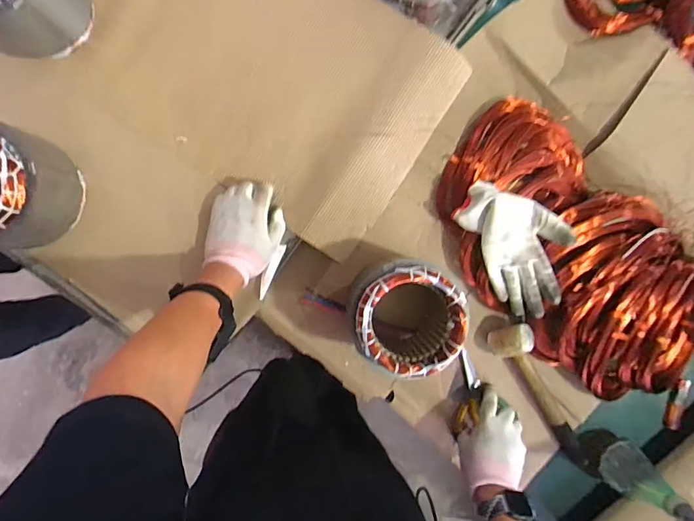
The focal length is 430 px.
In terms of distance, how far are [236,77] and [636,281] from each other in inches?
26.98

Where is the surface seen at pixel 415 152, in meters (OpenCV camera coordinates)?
(0.105, -0.165, 0.657)

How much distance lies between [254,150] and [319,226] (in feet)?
0.495

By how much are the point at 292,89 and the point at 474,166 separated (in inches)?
11.88

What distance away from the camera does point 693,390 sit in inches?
28.90

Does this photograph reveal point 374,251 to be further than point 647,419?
No

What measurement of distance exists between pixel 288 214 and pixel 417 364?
0.283 metres

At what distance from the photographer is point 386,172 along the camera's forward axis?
2.089 feet

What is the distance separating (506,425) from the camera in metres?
0.651

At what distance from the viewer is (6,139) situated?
0.510 m

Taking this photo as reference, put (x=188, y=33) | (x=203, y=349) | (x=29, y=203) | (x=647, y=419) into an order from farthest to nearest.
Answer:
1. (x=647, y=419)
2. (x=188, y=33)
3. (x=29, y=203)
4. (x=203, y=349)

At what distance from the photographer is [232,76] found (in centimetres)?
63.0

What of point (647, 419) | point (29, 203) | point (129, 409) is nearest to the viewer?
point (129, 409)

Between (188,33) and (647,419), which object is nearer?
(188,33)

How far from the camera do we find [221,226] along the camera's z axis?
0.604 m

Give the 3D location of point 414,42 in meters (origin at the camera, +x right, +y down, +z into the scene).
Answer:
(0.096, -0.314, 0.617)

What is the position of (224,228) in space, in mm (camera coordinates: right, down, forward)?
(-171, -45, 601)

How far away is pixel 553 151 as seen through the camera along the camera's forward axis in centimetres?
67.4

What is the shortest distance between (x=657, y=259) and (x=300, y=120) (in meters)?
0.590

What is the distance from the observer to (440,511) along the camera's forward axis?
5.022 ft

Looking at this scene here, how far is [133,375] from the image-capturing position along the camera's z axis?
357 mm

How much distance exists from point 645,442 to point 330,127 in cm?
76.1

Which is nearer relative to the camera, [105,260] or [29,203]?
[29,203]
